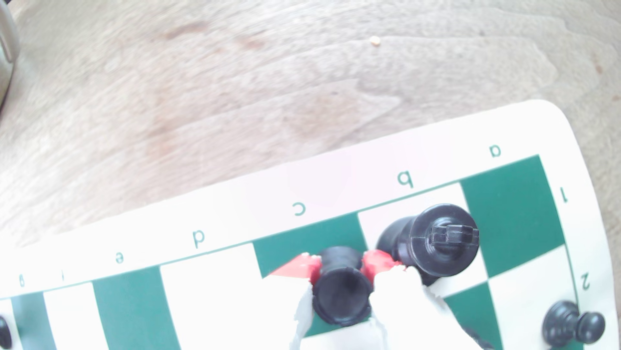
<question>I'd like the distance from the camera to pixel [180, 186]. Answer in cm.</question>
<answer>14.4</answer>
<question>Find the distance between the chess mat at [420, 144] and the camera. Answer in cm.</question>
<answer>14.2</answer>
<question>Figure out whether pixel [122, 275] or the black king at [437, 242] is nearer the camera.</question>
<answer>black king at [437, 242]</answer>
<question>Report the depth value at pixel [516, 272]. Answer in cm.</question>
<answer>12.8</answer>
